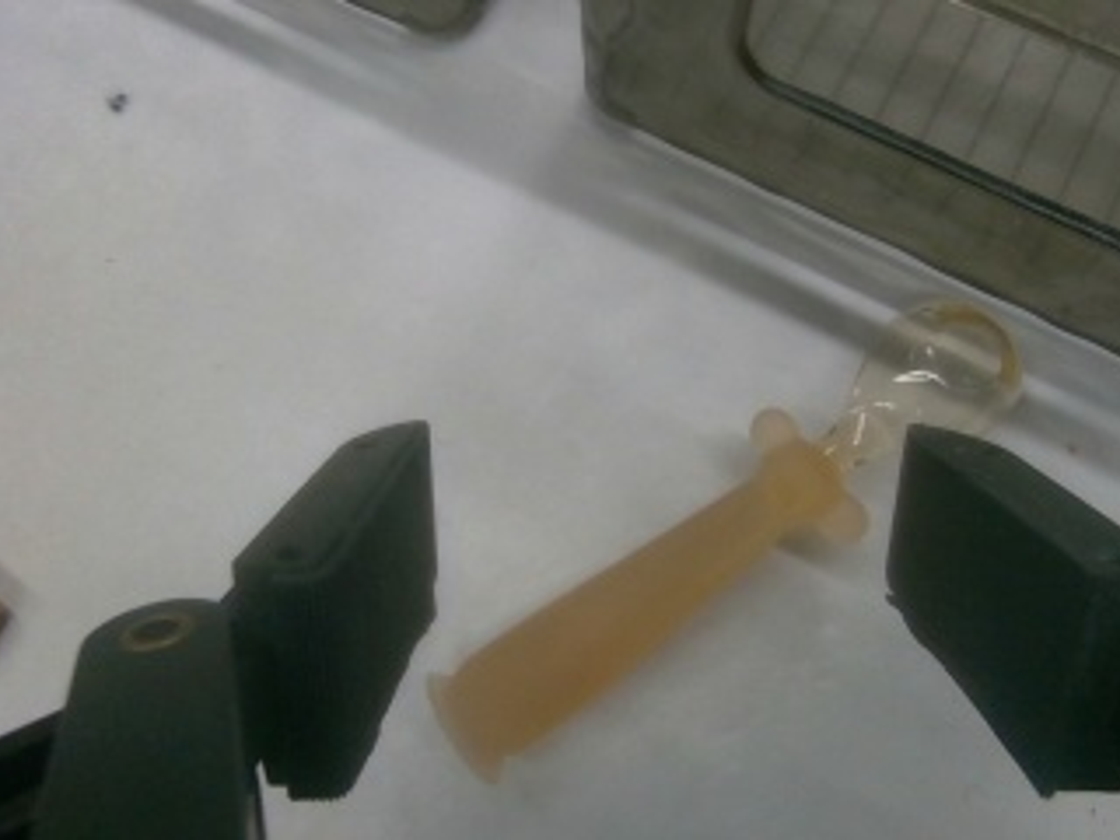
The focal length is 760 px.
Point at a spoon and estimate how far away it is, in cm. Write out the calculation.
Pixel: (943, 369)
Edges: (442, 726), (1008, 339)
Apparent size = √((1008 - 442)² + (726 - 339)²) = 686 px
Physical size ≈ 12.9 cm
Depth = focal length × physical size / apparent size = 760 × 12.9 / 686 = 14.3 cm
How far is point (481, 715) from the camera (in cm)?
12.7
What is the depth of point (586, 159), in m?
0.17
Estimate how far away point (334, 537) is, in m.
0.07
